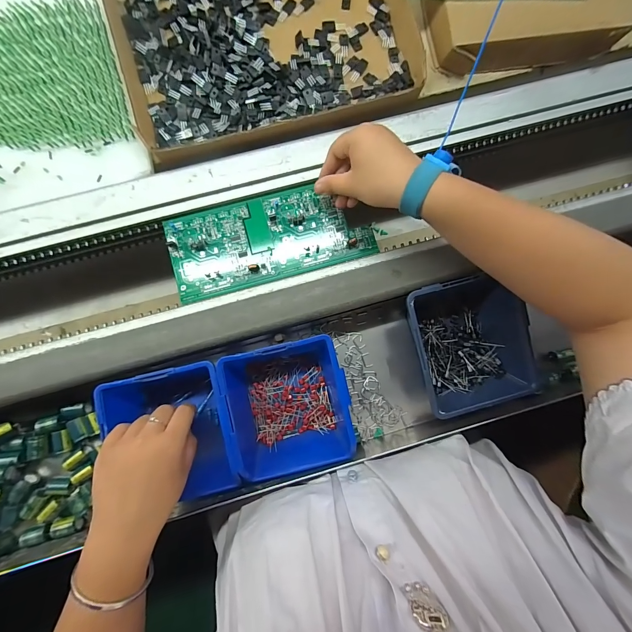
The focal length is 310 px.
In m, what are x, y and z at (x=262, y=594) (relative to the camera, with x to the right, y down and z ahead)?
(-0.037, 0.191, 0.211)

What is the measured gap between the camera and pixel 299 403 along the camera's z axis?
14.13 inches

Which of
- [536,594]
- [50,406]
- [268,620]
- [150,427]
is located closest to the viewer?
[536,594]

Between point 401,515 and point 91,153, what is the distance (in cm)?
46.6

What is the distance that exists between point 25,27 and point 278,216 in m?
0.339

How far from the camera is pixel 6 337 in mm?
418

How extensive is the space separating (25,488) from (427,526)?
0.418m

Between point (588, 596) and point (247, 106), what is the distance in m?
0.467

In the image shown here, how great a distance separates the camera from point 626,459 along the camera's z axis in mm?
191

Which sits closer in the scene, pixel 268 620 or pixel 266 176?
pixel 268 620

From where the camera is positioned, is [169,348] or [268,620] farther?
[169,348]

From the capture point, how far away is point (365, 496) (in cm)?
26.5

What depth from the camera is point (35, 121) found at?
0.331m

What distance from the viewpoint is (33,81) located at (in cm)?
33.4

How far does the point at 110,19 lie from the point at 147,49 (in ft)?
0.118

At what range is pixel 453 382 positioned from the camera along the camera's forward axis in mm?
357

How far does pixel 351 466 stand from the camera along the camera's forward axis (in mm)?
317

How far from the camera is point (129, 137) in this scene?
340mm

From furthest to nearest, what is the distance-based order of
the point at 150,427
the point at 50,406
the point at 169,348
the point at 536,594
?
the point at 50,406
the point at 169,348
the point at 150,427
the point at 536,594

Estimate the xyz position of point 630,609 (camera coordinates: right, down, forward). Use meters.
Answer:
(0.153, 0.143, 0.149)

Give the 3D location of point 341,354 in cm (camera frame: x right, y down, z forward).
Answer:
(3.1, 4.7, 37.2)

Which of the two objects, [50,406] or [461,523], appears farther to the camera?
[50,406]

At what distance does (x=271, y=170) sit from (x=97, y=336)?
0.819 feet
